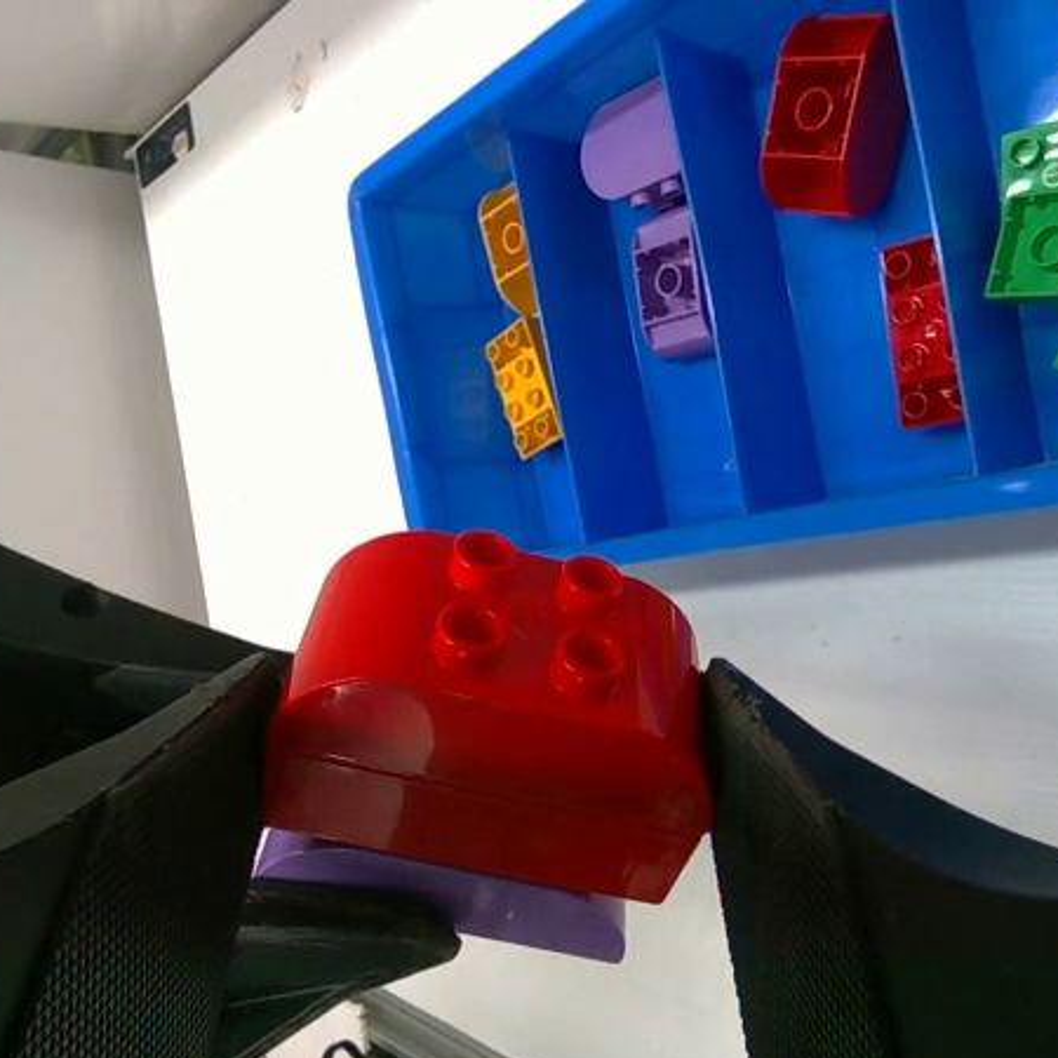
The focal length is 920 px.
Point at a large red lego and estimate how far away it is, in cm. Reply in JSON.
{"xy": [485, 715], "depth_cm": 12.0}
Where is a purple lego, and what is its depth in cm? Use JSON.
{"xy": [525, 915], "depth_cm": 14.3}
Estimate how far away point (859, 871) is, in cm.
8.1
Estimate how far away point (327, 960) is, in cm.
15.0
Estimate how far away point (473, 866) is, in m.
0.14
